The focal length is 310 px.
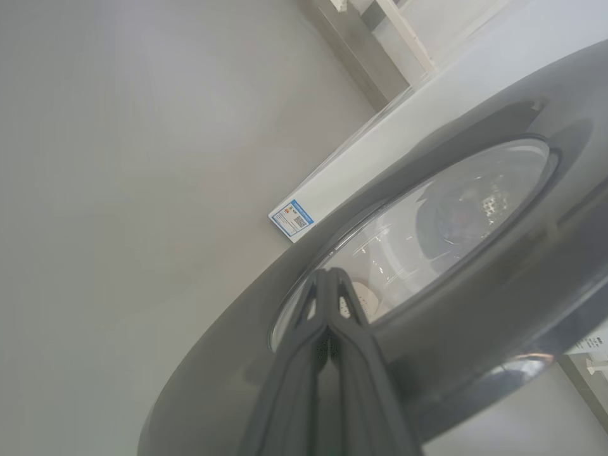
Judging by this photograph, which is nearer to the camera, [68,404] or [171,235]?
[68,404]

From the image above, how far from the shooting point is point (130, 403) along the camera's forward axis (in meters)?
0.518

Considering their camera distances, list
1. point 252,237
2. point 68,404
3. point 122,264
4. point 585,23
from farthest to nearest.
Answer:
point 252,237 > point 122,264 > point 68,404 > point 585,23

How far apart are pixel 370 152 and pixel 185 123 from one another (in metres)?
0.544

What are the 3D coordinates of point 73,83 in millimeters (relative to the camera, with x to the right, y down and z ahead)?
(-497, -312, 718)

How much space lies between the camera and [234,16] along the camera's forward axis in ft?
3.733

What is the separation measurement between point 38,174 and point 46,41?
34.7cm

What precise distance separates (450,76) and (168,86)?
0.732 metres

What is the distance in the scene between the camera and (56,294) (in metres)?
0.536

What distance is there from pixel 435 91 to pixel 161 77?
0.734 meters

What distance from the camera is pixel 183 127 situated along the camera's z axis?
823mm

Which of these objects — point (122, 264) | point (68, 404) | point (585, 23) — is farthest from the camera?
point (122, 264)

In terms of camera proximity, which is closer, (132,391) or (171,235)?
(132,391)

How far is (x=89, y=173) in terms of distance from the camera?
25.73 inches

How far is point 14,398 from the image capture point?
0.451 m

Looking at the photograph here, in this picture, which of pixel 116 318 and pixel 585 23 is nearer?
pixel 585 23

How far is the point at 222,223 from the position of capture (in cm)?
76.3

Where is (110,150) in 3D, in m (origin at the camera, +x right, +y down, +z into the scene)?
(-0.405, -0.163, 0.697)

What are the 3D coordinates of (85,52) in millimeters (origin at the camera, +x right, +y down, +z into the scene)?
(-503, -406, 766)

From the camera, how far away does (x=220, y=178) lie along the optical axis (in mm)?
816

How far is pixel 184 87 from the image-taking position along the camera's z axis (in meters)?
0.880

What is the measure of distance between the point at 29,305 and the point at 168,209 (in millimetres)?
288

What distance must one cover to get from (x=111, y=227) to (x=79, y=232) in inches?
2.05
